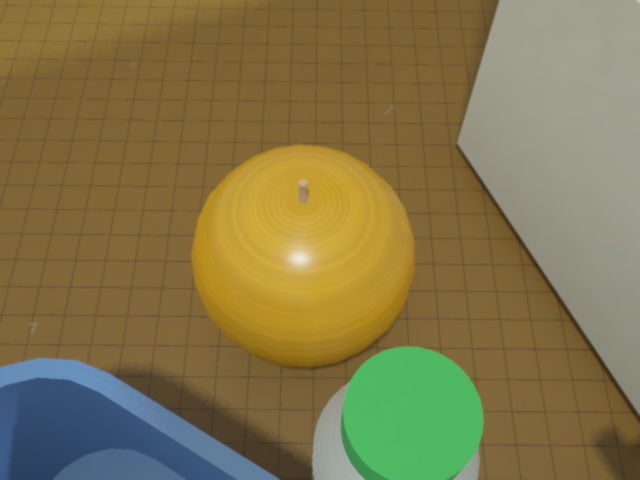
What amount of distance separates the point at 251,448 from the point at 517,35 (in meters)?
0.173

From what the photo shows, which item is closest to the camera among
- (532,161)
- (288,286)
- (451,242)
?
(288,286)

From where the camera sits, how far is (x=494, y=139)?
0.283 metres

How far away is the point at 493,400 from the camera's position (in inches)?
10.44

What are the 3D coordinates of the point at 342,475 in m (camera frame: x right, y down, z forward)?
(0.005, 0.055, 0.166)

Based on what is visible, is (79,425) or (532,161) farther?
(532,161)

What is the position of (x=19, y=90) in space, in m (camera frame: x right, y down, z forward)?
(-0.143, -0.071, 0.336)

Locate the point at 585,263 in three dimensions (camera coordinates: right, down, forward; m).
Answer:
(0.095, 0.008, 0.254)

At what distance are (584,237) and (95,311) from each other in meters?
0.187

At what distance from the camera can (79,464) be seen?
0.815 feet

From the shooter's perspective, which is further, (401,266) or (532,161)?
(532,161)

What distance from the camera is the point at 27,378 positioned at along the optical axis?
184 millimetres

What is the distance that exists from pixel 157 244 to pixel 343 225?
0.108 metres

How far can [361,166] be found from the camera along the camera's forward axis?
0.788ft

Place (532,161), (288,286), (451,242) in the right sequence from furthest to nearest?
(451,242)
(532,161)
(288,286)

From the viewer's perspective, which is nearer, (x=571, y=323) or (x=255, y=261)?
(x=255, y=261)

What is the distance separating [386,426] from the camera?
5.90 inches

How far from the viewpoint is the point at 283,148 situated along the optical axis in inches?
9.68

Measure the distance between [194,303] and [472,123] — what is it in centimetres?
13.7

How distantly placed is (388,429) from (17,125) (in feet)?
0.827

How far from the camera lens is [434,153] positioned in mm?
322

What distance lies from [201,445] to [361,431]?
0.048m

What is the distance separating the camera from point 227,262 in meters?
0.222
